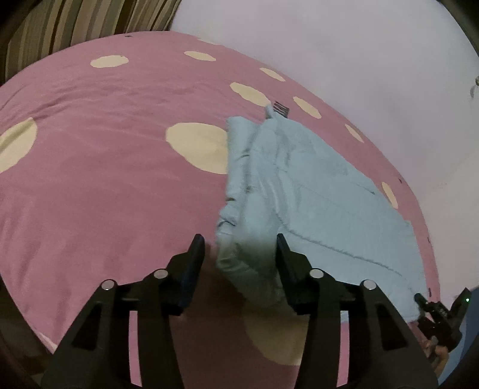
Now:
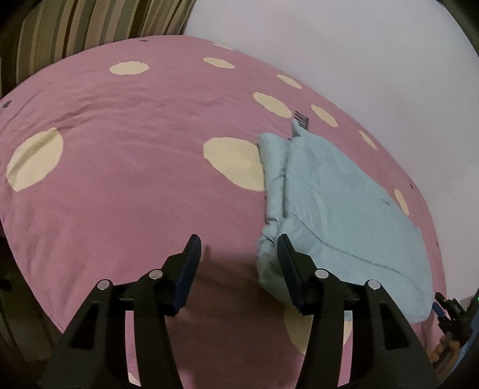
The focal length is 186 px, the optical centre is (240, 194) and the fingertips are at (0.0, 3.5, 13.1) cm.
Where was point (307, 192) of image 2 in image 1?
[273, 173]
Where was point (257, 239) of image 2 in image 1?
[214, 223]
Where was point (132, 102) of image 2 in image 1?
[105, 92]
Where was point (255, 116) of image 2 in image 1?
[228, 103]
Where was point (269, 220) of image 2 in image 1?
[227, 200]
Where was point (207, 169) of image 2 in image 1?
[166, 151]
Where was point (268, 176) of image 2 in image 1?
[231, 157]
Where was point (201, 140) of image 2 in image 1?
[166, 125]
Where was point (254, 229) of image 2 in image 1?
[212, 213]
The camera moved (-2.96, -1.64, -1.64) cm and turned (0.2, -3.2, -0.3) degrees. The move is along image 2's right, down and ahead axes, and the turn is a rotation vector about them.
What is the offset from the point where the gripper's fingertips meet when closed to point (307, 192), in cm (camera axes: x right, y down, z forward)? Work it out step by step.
Match in image 1: (273, 173)
Lens distortion: too large to triangulate
Estimated depth ≈ 19.5 cm
Right of the camera ≈ 7.4 cm
Down from the camera ≈ -0.2 cm
Offset = (right, down, depth) − fingertips = (7.4, -0.2, 19.5) − (0.0, 3.5, 13.1) = (7.4, -3.7, 6.4) cm
Would closing now pinch that exact spot? no
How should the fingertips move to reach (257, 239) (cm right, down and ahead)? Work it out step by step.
Match in image 1: (214, 223)
Lens distortion: small
Without the rotation = (214, 223) rotated by (-0.2, 3.2, 0.3) degrees = (224, 223)
Shift in x = 224 − 257 = -33 px
Pixels from centre = 224 − 240 = -16 px
Depth = (focal length × move right − pixels from centre × move ahead) ÷ shift = (186 × (-2.96) − (-16) × (-1.64)) ÷ (-33) = (-550.56 − 26.24) ÷ (-33) = -576.8 ÷ (-33) = 17.5 cm
Right of the camera ≈ 1.6 cm
Down from the camera ≈ 4.4 cm
Offset = (right, down, depth) − fingertips = (1.6, 4.4, 17.5) − (0.0, 3.5, 13.1) = (1.6, 0.9, 4.4) cm
Would closing now pinch that exact spot? no
